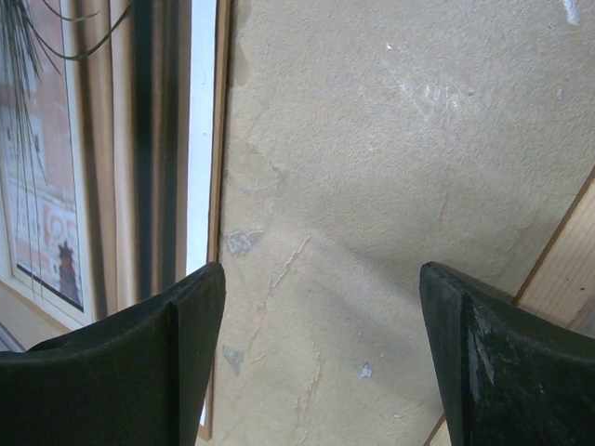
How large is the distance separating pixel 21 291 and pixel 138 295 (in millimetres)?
183

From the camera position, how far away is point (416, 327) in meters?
0.157

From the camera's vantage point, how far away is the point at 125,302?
278mm

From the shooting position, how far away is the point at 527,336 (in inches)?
2.98

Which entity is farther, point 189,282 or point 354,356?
point 354,356

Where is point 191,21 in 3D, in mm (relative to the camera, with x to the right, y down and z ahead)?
(-48, -92, 189)

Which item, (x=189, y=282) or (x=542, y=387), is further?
(x=189, y=282)

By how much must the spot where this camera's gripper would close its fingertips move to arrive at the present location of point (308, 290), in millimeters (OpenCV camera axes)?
(-4, 13, 37)

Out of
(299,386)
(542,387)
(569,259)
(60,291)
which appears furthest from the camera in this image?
(60,291)

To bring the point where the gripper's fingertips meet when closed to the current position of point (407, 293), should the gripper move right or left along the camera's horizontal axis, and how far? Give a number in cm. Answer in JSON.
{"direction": "right", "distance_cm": 3.4}

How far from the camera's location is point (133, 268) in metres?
0.263

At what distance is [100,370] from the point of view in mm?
69

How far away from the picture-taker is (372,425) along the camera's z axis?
18.1 cm

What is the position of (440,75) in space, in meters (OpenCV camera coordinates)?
(0.048, -0.049, 0.132)

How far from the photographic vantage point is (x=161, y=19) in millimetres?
200

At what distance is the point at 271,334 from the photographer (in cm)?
20.6

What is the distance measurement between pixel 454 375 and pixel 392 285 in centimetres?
5.4

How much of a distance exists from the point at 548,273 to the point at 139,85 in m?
0.210

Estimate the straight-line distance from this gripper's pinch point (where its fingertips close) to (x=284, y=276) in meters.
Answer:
0.047

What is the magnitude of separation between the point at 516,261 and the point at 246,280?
127mm

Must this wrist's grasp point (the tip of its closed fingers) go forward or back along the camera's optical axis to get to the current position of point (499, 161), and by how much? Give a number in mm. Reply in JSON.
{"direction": "back", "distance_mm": 22}

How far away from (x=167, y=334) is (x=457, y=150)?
0.106 meters

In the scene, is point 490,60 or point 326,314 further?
point 326,314

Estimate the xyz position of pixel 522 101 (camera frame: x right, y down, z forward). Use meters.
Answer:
(0.069, -0.037, 0.119)

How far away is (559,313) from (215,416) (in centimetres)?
20.7

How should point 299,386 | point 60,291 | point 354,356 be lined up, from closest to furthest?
1. point 354,356
2. point 299,386
3. point 60,291

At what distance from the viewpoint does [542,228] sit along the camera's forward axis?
12.3 centimetres
